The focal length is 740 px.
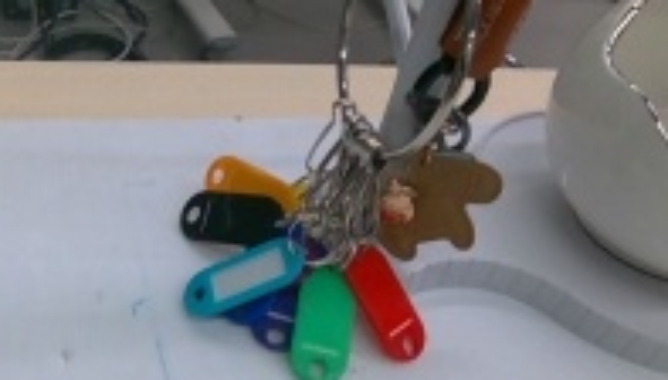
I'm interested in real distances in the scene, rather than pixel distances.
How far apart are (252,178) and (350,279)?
0.062m

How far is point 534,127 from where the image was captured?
412 millimetres

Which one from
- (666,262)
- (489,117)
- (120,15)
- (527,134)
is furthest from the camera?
(120,15)

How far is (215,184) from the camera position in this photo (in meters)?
0.316

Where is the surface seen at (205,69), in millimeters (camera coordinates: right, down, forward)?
(-78, -71, 438)

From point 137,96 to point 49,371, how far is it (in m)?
0.195

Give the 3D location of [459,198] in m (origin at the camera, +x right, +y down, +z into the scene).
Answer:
(0.044, 0.003, 0.273)

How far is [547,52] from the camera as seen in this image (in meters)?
2.000

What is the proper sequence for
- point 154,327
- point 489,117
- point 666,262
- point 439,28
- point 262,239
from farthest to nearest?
point 489,117
point 666,262
point 262,239
point 154,327
point 439,28

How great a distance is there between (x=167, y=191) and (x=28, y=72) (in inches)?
5.31

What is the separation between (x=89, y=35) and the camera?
5.108 ft

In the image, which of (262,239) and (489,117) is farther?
(489,117)

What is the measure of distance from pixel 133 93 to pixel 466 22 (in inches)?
9.00

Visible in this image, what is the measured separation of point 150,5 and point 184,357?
5.263 feet

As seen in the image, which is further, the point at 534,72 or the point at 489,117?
the point at 534,72

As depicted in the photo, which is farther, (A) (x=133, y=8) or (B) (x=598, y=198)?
(A) (x=133, y=8)

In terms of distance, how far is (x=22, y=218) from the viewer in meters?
0.287

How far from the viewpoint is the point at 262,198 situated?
0.292 meters

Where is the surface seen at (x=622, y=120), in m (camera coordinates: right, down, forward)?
(0.108, -0.026, 0.295)

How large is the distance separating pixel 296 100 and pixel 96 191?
0.155 metres

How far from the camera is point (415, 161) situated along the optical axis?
10.46 inches

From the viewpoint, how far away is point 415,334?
0.284 m

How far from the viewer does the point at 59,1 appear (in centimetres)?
157.6
